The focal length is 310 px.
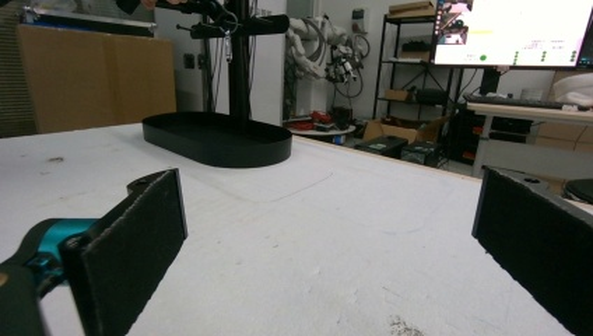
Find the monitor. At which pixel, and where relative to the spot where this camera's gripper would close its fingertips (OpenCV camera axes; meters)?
(512, 31), offset (0.989, -0.633, 1.279)

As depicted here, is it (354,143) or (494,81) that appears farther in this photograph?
(354,143)

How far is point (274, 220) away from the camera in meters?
0.27

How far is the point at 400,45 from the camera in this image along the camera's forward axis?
321.7cm

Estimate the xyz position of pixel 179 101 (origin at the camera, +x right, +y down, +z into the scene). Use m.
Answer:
(-1.005, -0.568, 2.617)

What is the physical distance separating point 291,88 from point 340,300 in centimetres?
337.0

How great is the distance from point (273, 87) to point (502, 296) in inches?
103.75

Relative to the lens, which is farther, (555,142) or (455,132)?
(455,132)

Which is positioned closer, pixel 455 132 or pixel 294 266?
pixel 294 266

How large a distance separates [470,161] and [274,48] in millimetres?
1967

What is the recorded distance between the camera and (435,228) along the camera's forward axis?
0.27 metres

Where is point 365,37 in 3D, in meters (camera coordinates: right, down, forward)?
(0.780, -1.462, 3.402)

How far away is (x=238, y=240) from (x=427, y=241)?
0.15 meters

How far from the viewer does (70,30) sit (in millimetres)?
1709

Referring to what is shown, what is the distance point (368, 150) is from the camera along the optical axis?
5.483ft

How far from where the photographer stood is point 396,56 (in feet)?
10.68

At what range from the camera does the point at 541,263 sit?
70 millimetres

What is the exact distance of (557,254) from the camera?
2.57 inches
